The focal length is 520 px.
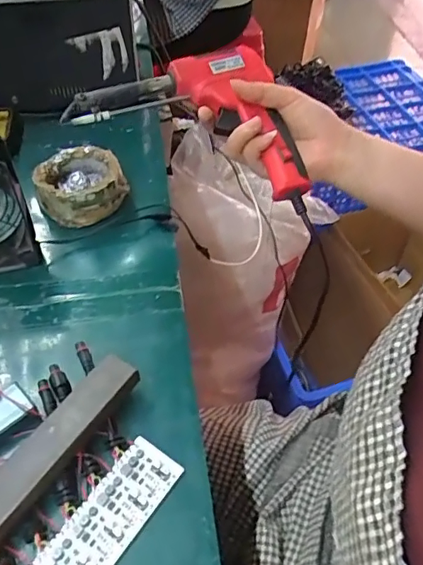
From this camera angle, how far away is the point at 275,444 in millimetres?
484

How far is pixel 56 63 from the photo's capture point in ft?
1.95

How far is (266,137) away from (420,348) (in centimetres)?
24.2

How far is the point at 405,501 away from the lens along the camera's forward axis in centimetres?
21.3

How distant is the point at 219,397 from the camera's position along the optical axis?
37.52 inches

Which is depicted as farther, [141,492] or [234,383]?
[234,383]

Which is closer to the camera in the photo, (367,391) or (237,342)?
(367,391)

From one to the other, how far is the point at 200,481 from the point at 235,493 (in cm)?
11.9

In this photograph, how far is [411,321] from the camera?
0.887ft

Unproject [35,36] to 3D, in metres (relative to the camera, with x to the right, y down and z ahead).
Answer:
(-0.195, -0.272, 0.562)

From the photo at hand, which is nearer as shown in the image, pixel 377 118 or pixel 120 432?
pixel 120 432

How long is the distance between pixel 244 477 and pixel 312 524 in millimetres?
69

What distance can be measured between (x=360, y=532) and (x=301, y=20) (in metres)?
2.21

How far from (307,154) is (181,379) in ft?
0.73

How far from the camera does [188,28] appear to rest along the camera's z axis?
1249 millimetres

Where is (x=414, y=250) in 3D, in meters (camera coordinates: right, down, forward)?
(0.526, -0.083, 1.354)

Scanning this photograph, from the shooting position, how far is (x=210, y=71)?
45.7 centimetres

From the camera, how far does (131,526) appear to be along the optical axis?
33.9 centimetres

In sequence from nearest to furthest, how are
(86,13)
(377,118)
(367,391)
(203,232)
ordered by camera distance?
(367,391)
(86,13)
(203,232)
(377,118)

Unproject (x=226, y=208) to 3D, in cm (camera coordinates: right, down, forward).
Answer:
(2.2, -11.3, 78.2)

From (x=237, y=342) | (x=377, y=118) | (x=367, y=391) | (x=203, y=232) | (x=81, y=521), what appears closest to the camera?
(x=367, y=391)

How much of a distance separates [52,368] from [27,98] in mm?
369

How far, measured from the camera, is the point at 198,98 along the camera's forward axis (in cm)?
44.5
